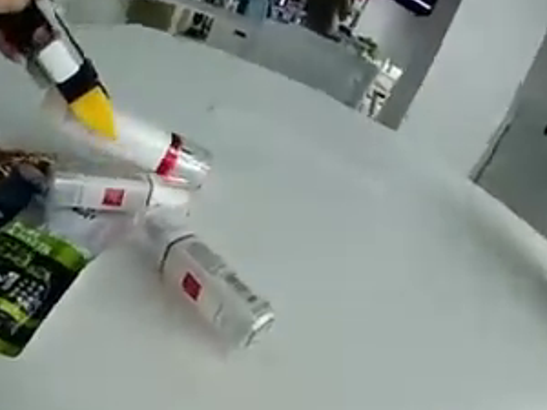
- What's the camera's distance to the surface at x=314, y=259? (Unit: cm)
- Approximately 35.6 cm.
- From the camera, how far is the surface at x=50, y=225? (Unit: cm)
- 24.3 cm or so.
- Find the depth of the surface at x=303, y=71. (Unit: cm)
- About 129.2 cm from the camera.
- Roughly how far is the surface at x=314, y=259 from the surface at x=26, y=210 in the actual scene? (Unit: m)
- Just about 0.253 m.
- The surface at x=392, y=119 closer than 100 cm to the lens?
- No.
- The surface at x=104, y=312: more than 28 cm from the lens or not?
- No.
